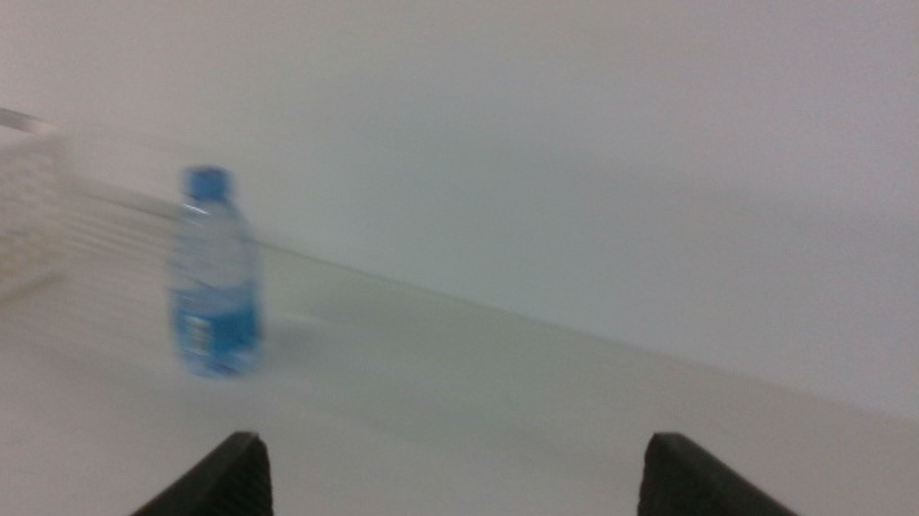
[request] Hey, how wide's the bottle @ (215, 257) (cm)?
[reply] I'd say 7 centimetres.
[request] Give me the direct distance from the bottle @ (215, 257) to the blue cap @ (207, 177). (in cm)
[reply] I'd say 6 centimetres.
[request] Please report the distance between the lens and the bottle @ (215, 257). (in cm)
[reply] Its depth is about 53 centimetres.
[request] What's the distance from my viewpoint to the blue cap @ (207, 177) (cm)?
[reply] Depth: 51 centimetres.
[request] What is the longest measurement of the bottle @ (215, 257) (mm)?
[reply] 165 millimetres, roughly.
